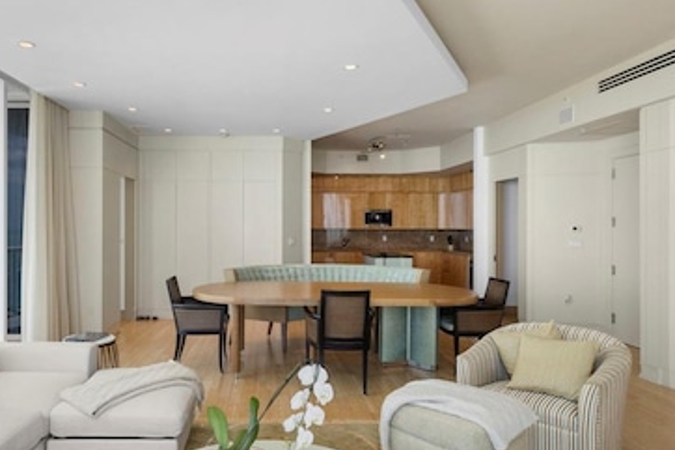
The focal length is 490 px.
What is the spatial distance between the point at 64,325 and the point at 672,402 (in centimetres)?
577

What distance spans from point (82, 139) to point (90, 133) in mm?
114

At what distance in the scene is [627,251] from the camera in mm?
6382

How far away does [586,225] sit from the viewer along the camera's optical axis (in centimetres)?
668

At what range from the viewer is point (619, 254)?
6.45 metres

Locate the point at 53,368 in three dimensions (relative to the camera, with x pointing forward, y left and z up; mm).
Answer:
(3065, 1933, -974)

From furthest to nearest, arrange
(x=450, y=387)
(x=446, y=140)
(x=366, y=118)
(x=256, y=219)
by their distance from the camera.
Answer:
1. (x=446, y=140)
2. (x=256, y=219)
3. (x=366, y=118)
4. (x=450, y=387)

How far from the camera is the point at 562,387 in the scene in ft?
10.2

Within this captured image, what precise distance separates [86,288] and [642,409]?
18.4 ft

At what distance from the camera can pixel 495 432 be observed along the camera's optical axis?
2.45 metres

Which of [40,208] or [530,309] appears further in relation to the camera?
[530,309]

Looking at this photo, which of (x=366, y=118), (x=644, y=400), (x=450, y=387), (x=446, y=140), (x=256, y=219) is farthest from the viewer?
(x=446, y=140)

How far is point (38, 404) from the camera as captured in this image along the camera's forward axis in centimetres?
252

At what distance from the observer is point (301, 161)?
8.26 meters

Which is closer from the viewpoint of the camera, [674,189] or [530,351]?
[530,351]

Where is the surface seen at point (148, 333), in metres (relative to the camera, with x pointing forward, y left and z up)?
(6.21, 2.54, -1.44)

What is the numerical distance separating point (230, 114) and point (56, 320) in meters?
3.16

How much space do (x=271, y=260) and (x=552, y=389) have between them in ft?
16.9

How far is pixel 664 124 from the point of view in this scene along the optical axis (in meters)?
4.88

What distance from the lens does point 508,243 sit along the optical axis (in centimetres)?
838

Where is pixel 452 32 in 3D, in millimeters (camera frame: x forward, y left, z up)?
(4196, -885, 1562)

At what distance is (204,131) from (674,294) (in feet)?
19.0

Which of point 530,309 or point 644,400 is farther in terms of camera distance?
point 530,309
